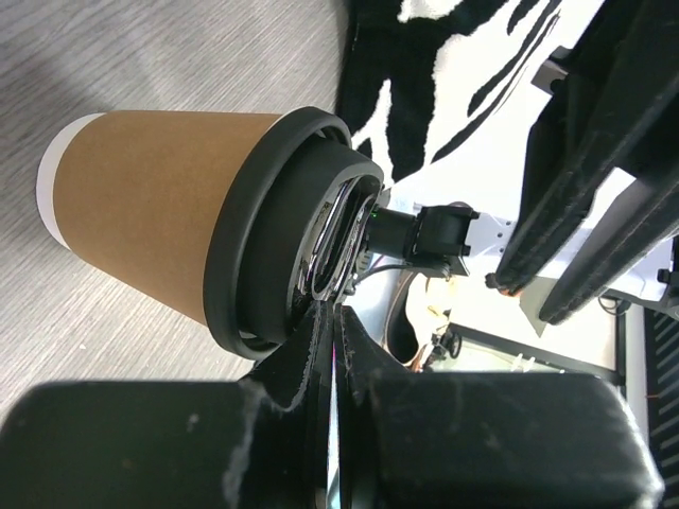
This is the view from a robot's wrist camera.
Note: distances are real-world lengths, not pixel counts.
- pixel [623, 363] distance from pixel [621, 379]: 16.0 cm.
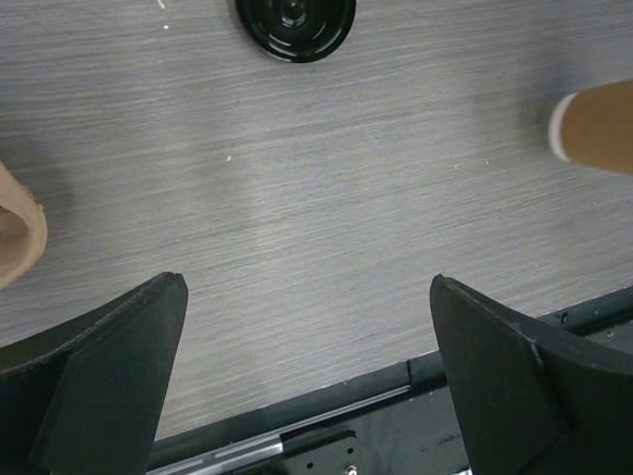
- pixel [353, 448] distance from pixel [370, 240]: 20.1 cm.
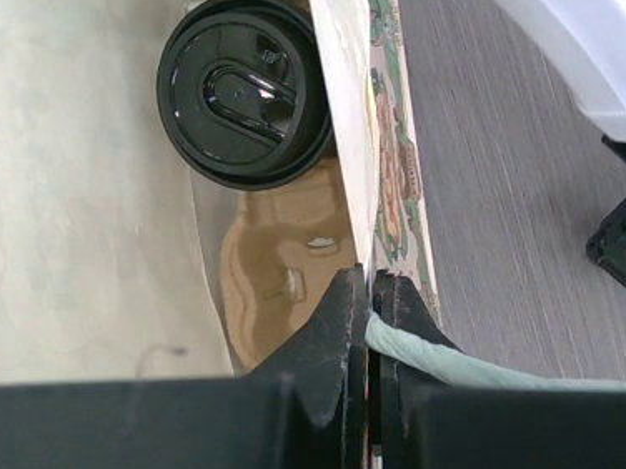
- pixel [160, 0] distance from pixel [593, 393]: 31.8 cm.
